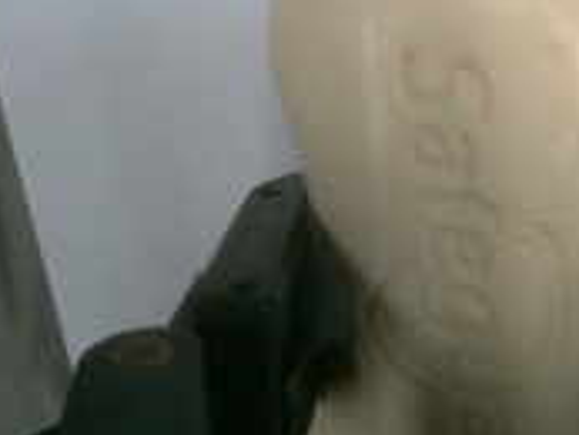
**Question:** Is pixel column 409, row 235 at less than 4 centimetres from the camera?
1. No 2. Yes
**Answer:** 1. No

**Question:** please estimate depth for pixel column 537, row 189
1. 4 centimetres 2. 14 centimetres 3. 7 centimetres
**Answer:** 3. 7 centimetres

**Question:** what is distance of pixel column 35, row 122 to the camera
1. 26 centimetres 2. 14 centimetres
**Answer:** 2. 14 centimetres

